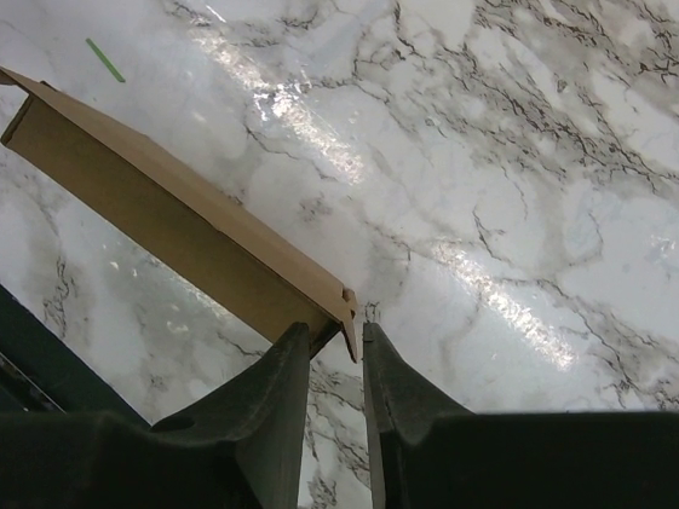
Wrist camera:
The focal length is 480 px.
> Give me the depth of the surface at <472, 65>.
A: 0.035 m
B: 0.067 m
C: 0.242 m
D: 0.128 m
C
> Give me the depth of the surface at <13, 372>.
A: 0.969 m
B: 0.254 m
C: 0.496 m
B
> Give me the depth of the surface at <16, 186>.
A: 0.373 m
B: 0.250 m
B
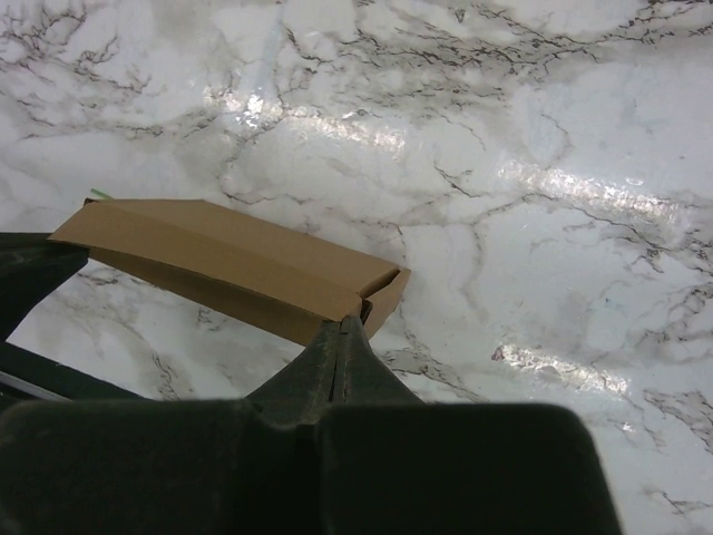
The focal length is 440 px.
> Give me the depth of the surface at <332, 88>.
A: 0.242 m
B: 1.140 m
C: 0.680 m
D: 0.405 m
A
> Give me the depth of the surface at <95, 282>.
A: 0.285 m
B: 0.596 m
A
> Give me the depth of the surface at <296, 81>.
A: 0.244 m
B: 0.494 m
A
